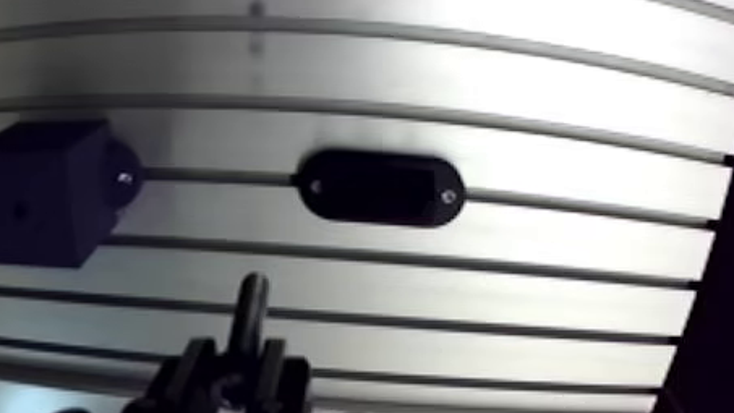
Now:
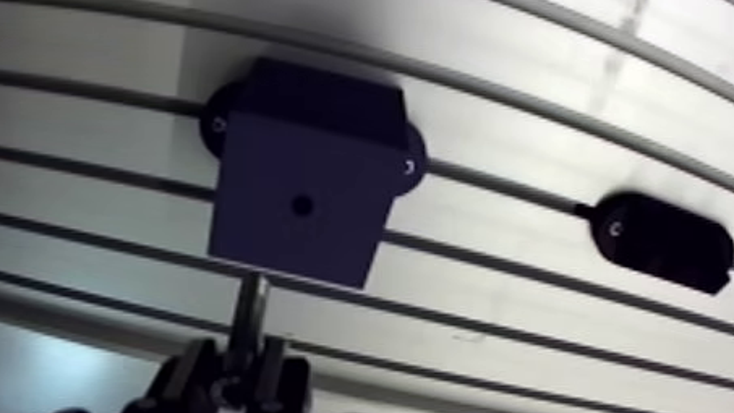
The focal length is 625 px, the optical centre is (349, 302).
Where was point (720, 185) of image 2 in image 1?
[419, 119]
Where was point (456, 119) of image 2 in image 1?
[156, 131]
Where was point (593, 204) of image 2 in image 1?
[295, 171]
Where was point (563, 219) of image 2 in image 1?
[276, 192]
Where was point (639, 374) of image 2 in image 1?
[438, 337]
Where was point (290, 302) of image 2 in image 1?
[98, 315]
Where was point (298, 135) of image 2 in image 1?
[3, 160]
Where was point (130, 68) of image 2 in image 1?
out of view
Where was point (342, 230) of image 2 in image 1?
[50, 224]
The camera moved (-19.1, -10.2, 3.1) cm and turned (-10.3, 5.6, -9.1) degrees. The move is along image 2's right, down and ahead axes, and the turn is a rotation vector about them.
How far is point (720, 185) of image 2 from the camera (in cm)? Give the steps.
In image 1: (419, 119)
Lens distortion: too large to triangulate
Depth by eye ≈ 31.8 cm
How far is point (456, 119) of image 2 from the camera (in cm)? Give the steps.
In image 1: (156, 131)
Lens distortion: too large to triangulate
Depth by eye ≈ 30.5 cm
